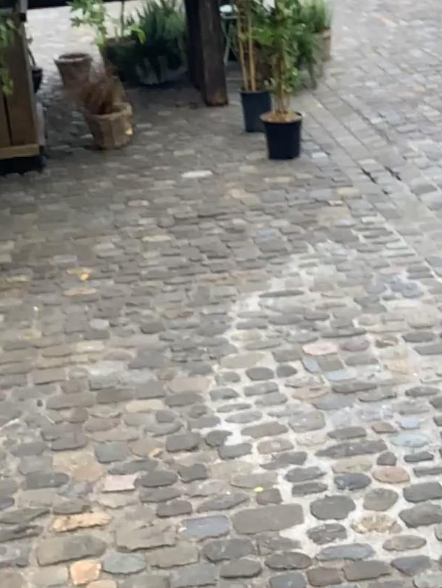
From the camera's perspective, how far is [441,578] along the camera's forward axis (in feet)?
8.27

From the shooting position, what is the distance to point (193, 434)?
3.20m

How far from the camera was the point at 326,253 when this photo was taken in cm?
442

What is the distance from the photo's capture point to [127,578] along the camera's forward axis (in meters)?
2.61

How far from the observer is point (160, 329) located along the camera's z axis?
3878mm

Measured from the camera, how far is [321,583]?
8.33 feet

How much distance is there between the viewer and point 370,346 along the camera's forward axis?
11.9ft
